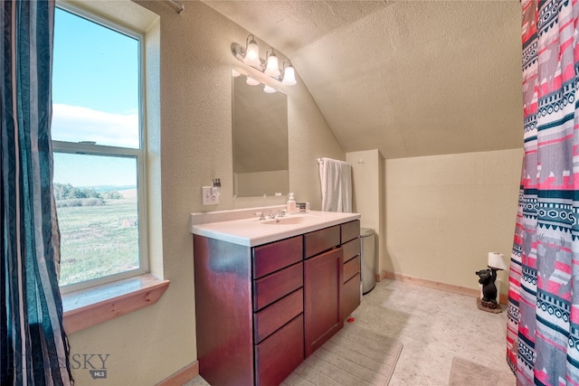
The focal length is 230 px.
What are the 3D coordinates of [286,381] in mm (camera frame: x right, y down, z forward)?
(-19, 1110, 1376)

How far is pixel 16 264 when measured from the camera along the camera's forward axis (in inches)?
28.8

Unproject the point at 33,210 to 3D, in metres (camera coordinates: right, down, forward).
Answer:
(-0.85, 0.06, 0.78)

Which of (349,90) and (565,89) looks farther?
(349,90)

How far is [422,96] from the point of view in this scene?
6.68 feet

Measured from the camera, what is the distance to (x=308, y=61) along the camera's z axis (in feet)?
6.80

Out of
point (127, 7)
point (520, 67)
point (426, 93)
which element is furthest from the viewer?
point (426, 93)

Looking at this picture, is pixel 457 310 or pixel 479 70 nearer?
pixel 479 70

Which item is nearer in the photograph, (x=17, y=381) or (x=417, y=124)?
(x=17, y=381)

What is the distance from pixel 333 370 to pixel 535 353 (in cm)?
99

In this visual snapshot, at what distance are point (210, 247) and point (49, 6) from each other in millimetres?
1122

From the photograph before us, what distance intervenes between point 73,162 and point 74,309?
0.66 m

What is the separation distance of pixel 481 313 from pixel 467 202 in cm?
103

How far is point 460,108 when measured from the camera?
2.04 metres

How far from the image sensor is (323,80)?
7.22 feet

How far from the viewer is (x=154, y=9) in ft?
4.07

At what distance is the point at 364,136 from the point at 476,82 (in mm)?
1034

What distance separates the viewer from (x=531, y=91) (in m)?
1.00

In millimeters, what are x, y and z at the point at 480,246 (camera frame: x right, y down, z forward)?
(1922, 536, 2355)

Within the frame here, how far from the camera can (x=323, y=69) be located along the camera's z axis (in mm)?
2096

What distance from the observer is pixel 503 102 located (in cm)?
188

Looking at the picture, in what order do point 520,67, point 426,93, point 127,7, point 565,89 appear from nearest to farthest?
point 565,89 → point 127,7 → point 520,67 → point 426,93

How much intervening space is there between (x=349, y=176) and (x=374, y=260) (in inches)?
40.3
